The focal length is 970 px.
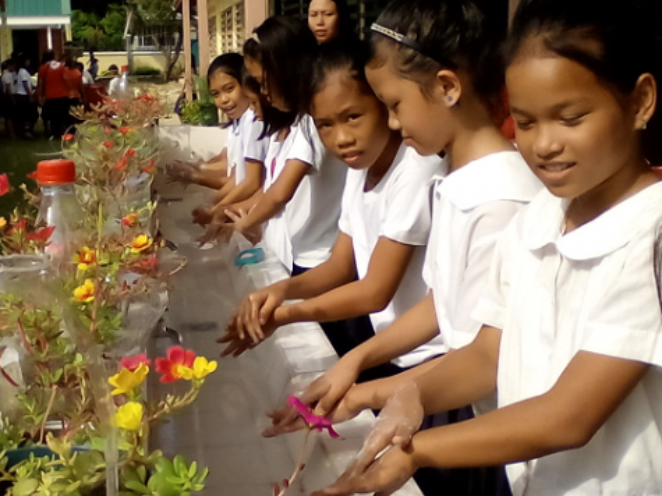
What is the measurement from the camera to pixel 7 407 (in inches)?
49.9

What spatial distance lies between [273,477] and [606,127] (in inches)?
29.1

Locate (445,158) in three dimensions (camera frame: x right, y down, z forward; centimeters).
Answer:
(21, -17, 180)

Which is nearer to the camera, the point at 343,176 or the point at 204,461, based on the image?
the point at 204,461

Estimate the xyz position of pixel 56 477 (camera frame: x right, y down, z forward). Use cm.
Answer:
(-28, 23, 99)

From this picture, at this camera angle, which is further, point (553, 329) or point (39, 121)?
point (39, 121)

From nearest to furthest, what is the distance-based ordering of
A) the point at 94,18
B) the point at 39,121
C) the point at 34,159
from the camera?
the point at 34,159
the point at 39,121
the point at 94,18

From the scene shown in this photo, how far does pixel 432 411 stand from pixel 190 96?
1182 centimetres

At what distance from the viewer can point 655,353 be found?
120 cm

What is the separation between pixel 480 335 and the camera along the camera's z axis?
1.54 metres

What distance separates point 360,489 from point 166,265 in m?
1.03

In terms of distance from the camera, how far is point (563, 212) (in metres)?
1.37

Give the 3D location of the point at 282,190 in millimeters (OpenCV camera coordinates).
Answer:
(-140, -166, 2787)

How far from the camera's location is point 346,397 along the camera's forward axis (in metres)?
1.49

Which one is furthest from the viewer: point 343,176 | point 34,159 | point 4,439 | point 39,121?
point 39,121

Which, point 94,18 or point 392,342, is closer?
point 392,342

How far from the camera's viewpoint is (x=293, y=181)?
279 centimetres

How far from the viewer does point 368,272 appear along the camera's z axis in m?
1.89

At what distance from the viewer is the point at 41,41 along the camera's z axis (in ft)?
111

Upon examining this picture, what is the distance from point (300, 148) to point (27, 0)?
3194 cm

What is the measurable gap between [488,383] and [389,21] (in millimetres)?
665

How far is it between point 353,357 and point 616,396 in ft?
1.62

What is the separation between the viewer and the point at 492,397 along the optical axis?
1.62 metres
